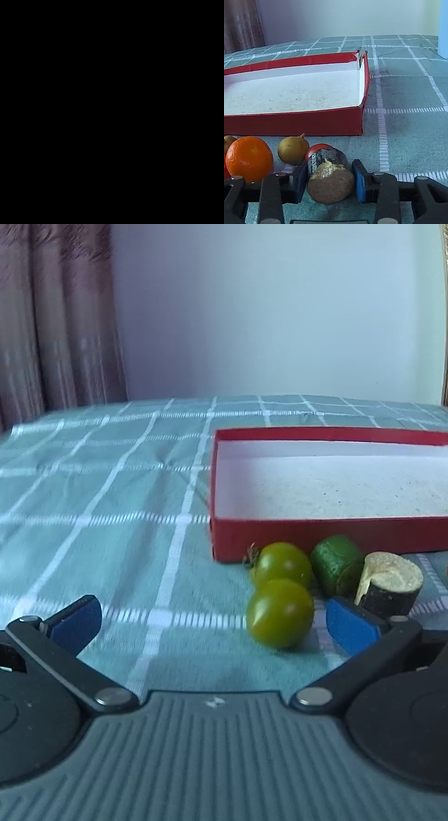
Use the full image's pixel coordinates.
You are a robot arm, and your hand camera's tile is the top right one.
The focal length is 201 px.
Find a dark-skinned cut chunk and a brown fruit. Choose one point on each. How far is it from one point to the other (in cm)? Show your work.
Dark-skinned cut chunk: pixel (330, 186), depth: about 11.4 cm
Brown fruit: pixel (293, 154), depth: about 17.5 cm
Difference across the image: about 3.4 cm
Depth difference = 17.5 - 11.4 = 6.1 cm
Total distance = sqrt(difference across the image^2 + depth difference^2) = sqrt(3.4^2 + 6.1^2) = 7.0 cm
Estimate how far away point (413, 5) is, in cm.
87.8
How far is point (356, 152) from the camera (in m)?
0.19
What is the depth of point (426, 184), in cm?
8.0
